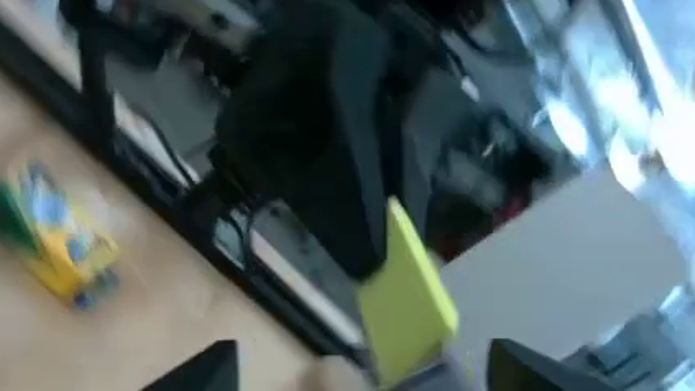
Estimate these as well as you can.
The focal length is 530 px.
Centering the tool tip on the yellow-green crayon box seen at (22,207) calls for a sideways translation of 222 mm left.
Moving straight along its axis, the tool tip reaches the level of the yellow-green crayon box seen at (22,207) after 279 mm.
